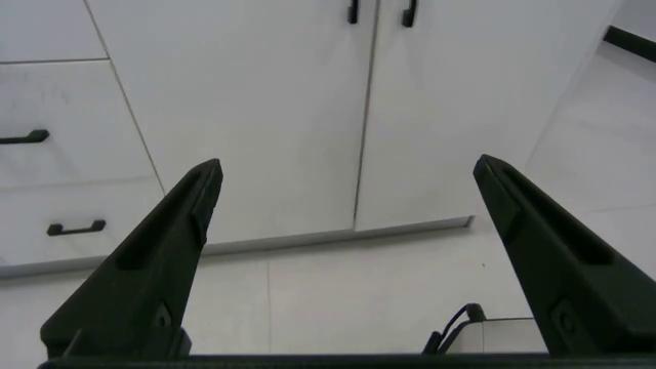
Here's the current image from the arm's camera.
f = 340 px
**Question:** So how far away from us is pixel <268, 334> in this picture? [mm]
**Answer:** About 724 millimetres from the camera.

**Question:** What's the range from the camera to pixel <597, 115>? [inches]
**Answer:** I'd estimate 56.5 inches.

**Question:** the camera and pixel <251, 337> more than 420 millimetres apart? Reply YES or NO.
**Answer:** YES

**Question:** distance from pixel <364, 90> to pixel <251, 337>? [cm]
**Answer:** The distance is about 55.7 centimetres.

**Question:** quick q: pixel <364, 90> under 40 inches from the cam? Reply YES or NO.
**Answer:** YES

